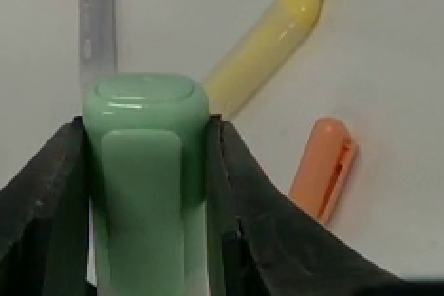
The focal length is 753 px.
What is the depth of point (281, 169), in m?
0.325
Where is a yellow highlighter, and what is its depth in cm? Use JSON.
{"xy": [268, 42], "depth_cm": 34.5}
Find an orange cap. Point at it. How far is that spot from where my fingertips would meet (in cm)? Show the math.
Where the fingertips would meet: pixel (149, 144), depth: about 14.9 cm
Orange cap: pixel (323, 166), depth: about 29.3 cm
Forward = object depth - fingertip depth = 29.3 - 14.9 = 14.4 cm
Right of the fingertips: about 6.3 cm
Down from the fingertips: about 2.7 cm
Total distance = sqrt(forward^2 + right^2 + down^2) = sqrt(14.4^2 + 6.3^2 + 2.7^2) = 15.9 cm
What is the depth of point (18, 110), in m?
0.476
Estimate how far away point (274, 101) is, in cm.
33.9
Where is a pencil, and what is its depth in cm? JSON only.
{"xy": [95, 14], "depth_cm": 44.9}
